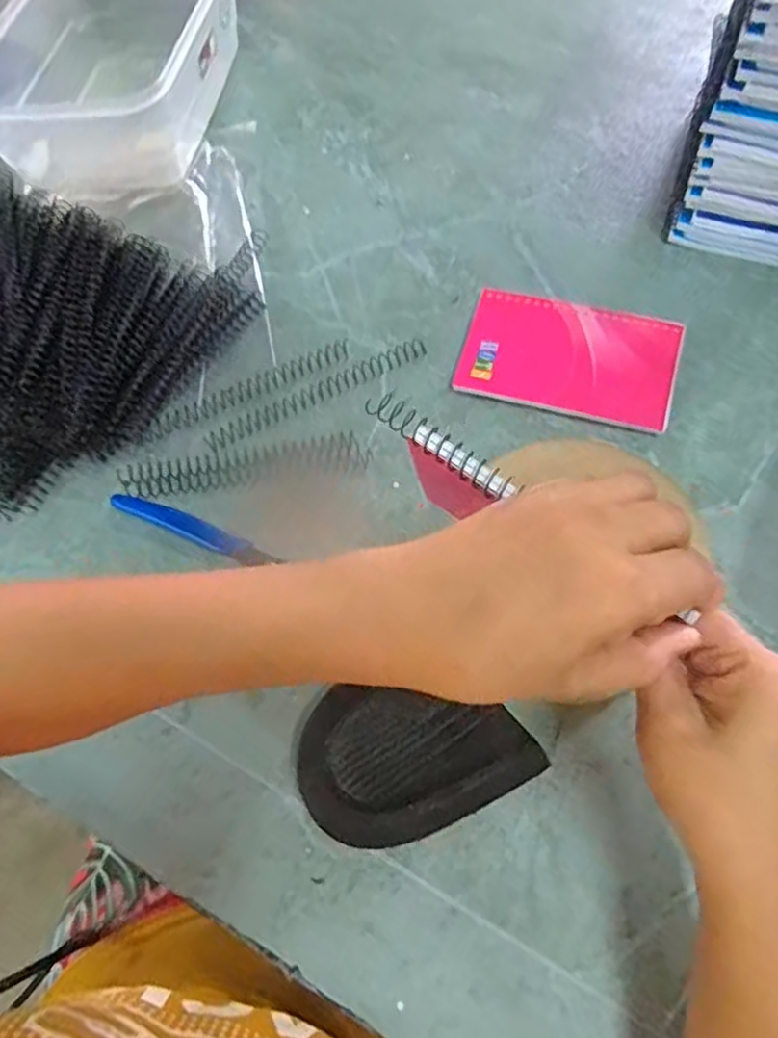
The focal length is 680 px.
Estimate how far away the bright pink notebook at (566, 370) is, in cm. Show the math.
Opposite edges: (464, 339), (675, 383)
Physical size ≈ 13.6 cm
Apparent size = √((675 − 464)² + (383 − 339)²) = 216 px
Distance from the camera = focal length × physical size ÷ apparent size = 680 × 13.6 ÷ 216 = 42.8 cm
